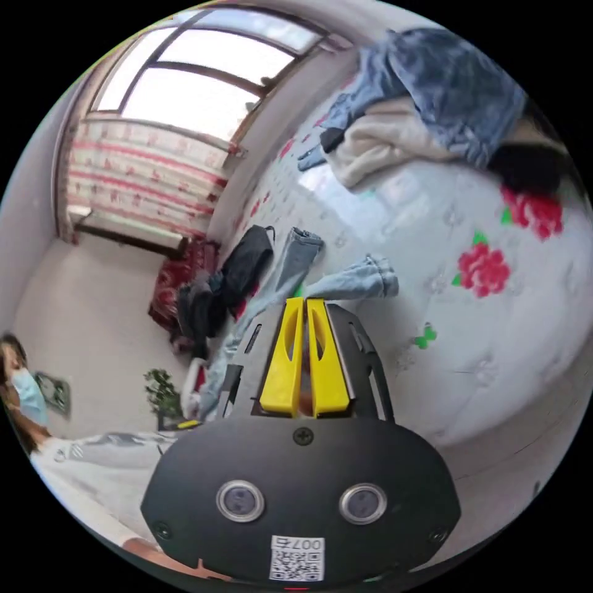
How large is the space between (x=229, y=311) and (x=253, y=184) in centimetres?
167.5

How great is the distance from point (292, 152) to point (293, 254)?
1.245 m

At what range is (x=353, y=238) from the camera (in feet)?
1.587

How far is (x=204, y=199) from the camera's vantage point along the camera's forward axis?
1884mm

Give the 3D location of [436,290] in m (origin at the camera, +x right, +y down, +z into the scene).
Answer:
(0.283, -0.025, 0.277)

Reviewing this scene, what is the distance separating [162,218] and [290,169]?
1.980 metres

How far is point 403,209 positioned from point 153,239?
9.149 ft

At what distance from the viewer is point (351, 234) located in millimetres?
492

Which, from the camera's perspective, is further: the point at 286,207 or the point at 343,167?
the point at 286,207

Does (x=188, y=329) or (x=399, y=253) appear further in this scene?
(x=188, y=329)

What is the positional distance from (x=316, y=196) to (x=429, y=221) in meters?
0.529

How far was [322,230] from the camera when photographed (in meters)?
0.608

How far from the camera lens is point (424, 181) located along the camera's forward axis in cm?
31.0

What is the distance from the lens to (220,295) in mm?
1184

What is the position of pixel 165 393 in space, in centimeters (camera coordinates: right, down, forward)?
(-134.1, 94.4, 138.3)

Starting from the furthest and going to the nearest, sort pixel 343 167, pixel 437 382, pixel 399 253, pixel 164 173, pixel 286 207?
pixel 164 173, pixel 286 207, pixel 343 167, pixel 399 253, pixel 437 382

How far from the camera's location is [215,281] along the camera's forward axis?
1223mm

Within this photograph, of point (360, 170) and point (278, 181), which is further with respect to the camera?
point (278, 181)

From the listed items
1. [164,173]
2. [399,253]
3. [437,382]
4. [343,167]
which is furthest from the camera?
[164,173]

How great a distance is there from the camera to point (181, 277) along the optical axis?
199.3 centimetres

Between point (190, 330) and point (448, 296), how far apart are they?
4.839 feet

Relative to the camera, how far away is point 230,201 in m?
2.006

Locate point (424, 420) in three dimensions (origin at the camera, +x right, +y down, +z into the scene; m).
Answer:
(0.245, 0.221, 0.225)
